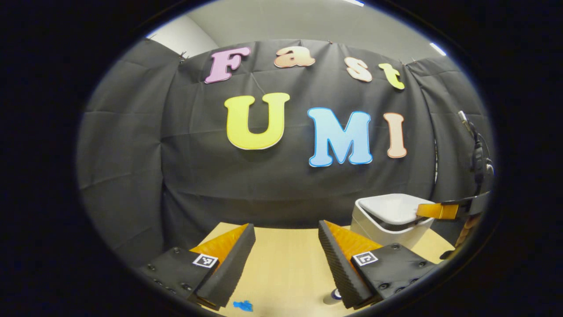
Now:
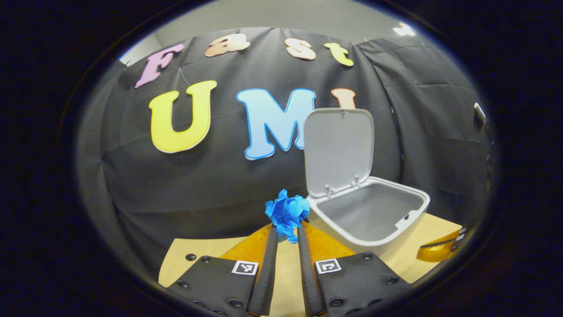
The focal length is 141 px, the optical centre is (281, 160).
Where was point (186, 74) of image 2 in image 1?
[259, 81]
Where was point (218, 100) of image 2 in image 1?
[289, 111]
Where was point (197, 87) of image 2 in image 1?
[272, 97]
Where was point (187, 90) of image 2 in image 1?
[263, 98]
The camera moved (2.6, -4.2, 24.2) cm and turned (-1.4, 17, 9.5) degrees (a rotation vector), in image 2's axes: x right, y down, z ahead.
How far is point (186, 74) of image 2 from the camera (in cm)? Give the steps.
Same point in image 1: (259, 81)
Lens distortion: too large to triangulate
Estimated depth ≈ 53.8 cm
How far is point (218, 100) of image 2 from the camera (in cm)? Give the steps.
Same point in image 1: (289, 111)
Lens distortion: too large to triangulate
Estimated depth ≈ 61.8 cm
